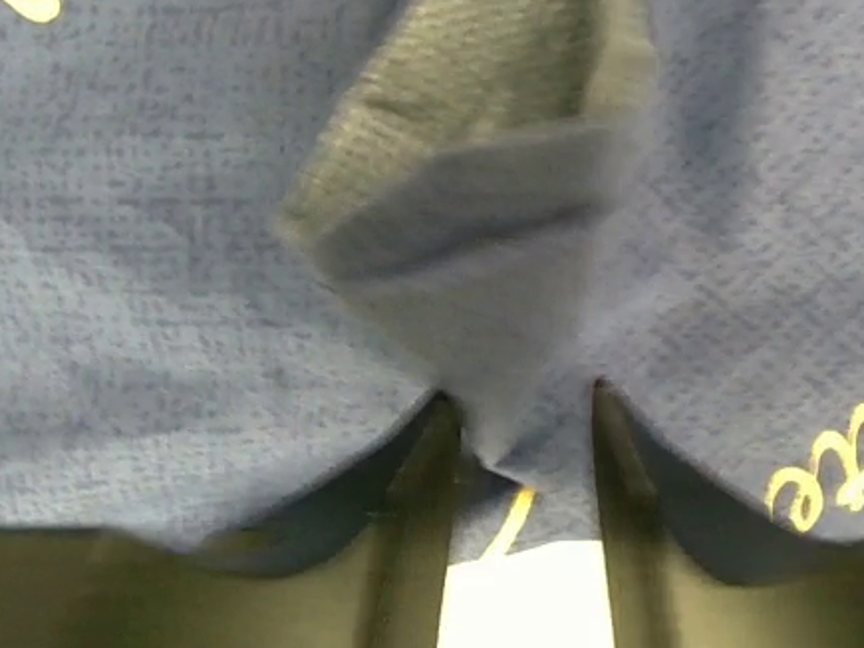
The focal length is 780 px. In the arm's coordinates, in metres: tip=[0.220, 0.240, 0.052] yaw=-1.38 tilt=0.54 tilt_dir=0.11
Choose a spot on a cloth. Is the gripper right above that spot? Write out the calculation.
Cloth: pixel (469, 271)
Spot straight below the gripper: (512, 322)
Offset right in the image: about -0.010 m
Offset up in the image: about 0.013 m
Image right, in the arm's axes = (cos(yaw), sin(yaw)) = (cos(-1.38), sin(-1.38)) = (0.190, -0.982)
Image up, in the arm's axes = (-sin(yaw), cos(yaw)) = (0.982, 0.190)
Move = offset right * image right + offset up * image up = -0.010 * (0.190, -0.982) + 0.013 * (0.982, 0.190) = (0.011, 0.012) m
Goal = tip + move = (0.220, 0.240) + (0.011, 0.012) = (0.231, 0.252) m
Length of the move = sqrt(0.011^2 + 0.012^2) = 0.016 m
Lined up (within 0.02 m)? 0.016 < 0.02, so yes
